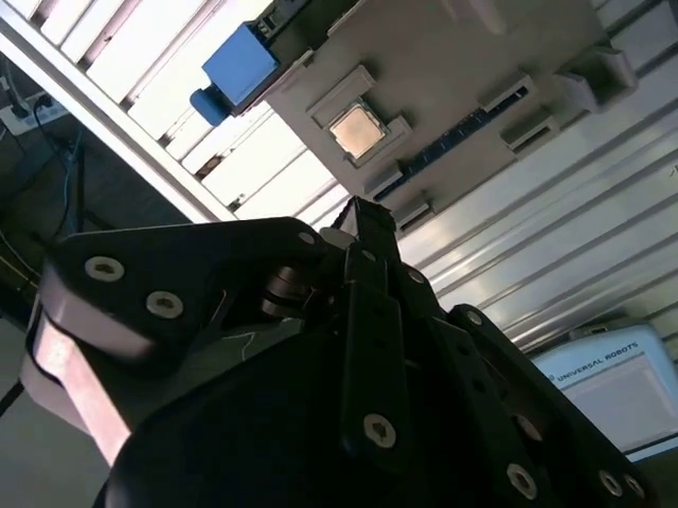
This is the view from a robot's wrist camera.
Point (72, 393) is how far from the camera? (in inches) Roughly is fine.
It's roughly 3 inches from the lens.
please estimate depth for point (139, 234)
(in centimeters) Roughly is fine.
Maybe 9 centimeters.
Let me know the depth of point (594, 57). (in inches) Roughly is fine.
Maybe 11 inches.
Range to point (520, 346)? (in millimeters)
About 458 millimeters from the camera.
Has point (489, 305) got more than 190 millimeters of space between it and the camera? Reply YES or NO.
YES
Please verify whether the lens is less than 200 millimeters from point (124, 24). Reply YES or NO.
NO
